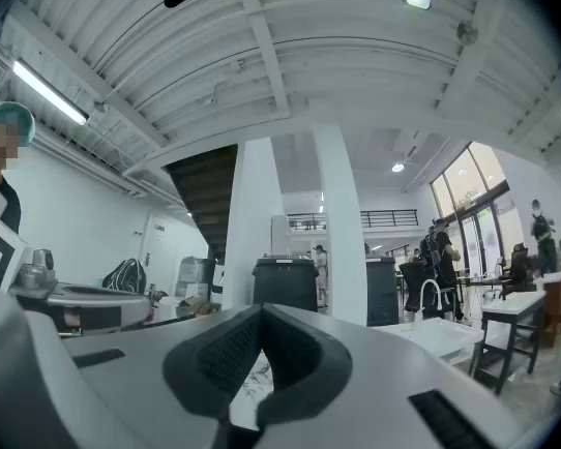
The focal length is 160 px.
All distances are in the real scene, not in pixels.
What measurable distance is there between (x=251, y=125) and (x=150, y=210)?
303.7cm

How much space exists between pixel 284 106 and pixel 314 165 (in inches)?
158.42

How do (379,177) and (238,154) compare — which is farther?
(379,177)

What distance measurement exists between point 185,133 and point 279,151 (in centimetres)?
340.5

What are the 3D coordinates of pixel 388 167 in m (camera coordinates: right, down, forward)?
(3.795, -1.988, 4.794)

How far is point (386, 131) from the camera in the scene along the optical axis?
11.596 ft

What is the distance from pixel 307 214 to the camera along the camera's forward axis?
637.3 centimetres

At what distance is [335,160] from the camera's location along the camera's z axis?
111.2cm

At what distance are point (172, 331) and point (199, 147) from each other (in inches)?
82.03

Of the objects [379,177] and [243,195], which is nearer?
[243,195]

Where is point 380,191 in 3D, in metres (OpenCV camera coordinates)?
(4.114, -1.334, 5.883)

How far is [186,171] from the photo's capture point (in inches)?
82.02

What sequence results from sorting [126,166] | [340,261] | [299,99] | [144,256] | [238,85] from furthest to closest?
[144,256] > [126,166] > [299,99] > [238,85] > [340,261]

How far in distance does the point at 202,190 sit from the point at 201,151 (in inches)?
31.95

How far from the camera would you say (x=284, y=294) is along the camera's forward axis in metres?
1.201

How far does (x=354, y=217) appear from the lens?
96.7cm

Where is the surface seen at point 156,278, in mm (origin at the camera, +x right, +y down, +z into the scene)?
(-2816, 1258, 2832)

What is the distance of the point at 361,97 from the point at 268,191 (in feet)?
6.059

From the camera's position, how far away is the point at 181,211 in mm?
3677

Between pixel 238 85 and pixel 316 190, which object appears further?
pixel 316 190

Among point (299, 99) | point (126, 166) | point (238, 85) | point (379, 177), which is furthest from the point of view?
point (379, 177)

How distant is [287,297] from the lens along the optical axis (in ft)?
3.912

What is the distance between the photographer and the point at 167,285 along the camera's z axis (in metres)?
3.084
